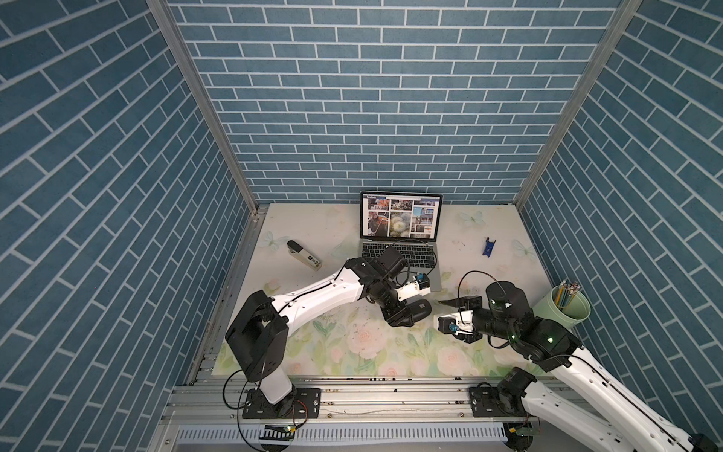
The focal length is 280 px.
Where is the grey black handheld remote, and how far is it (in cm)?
(295, 249), 102.6 cm
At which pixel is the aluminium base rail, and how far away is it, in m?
(345, 400), 0.770 m
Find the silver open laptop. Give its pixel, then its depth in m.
(412, 219), 1.048 m
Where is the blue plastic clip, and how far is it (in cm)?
(489, 245), 108.3 cm
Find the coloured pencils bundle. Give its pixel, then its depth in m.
(566, 291), 0.782 m
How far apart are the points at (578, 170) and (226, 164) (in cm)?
124.0
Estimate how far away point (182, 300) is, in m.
0.806
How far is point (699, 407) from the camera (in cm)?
57.5
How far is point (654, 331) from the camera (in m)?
0.663
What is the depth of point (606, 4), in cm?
72.7
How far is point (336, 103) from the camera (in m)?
0.909
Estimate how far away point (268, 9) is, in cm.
72.6
